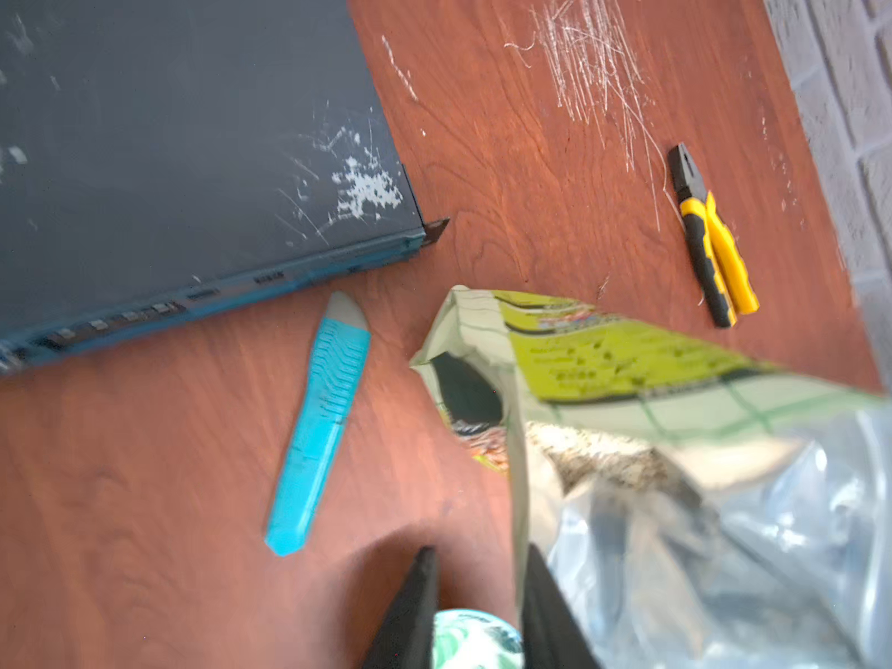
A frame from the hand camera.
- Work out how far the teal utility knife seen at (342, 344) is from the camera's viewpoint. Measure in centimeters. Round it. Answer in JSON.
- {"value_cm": 25}
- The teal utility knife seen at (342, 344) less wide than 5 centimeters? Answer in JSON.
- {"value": true}
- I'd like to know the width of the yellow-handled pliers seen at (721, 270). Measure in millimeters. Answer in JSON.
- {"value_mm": 43}
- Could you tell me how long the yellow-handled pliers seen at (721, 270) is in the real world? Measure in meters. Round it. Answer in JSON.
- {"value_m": 0.17}
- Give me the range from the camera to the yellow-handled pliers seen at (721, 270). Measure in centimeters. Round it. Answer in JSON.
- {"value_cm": 39}
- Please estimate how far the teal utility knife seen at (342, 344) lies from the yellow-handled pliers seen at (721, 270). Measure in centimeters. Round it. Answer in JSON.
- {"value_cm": 37}
